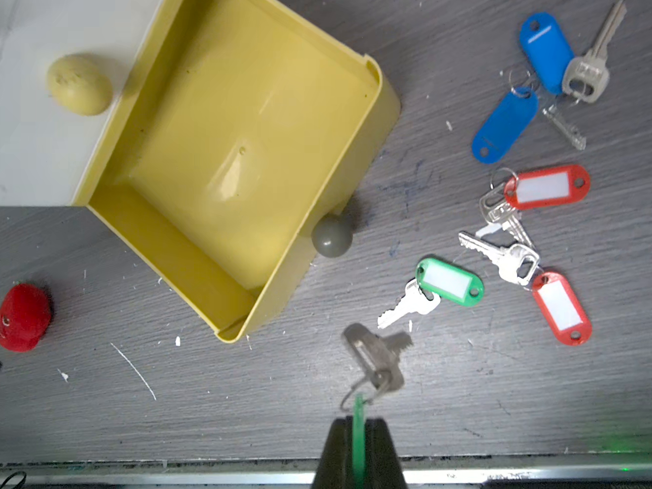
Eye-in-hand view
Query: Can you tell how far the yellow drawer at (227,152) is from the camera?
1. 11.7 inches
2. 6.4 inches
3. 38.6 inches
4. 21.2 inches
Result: 1.
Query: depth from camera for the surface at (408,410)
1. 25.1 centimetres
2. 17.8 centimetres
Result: 1.
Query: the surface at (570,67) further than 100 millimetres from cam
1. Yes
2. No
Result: 1.
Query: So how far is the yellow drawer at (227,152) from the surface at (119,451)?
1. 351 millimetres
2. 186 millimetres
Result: 1.
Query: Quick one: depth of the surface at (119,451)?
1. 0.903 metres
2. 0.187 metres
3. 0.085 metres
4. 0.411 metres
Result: 4.
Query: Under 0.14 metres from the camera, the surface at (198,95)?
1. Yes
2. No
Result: 2.
